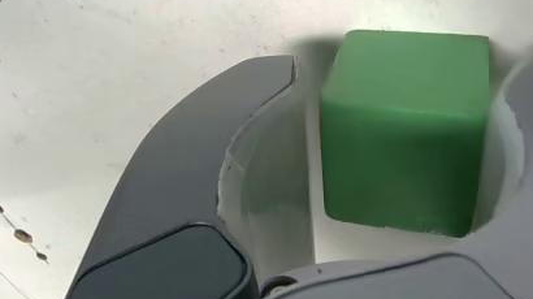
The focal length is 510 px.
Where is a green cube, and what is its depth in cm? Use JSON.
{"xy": [403, 94], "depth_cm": 11.6}
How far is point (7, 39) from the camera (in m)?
0.191
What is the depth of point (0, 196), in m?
0.255
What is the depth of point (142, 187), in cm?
8.3
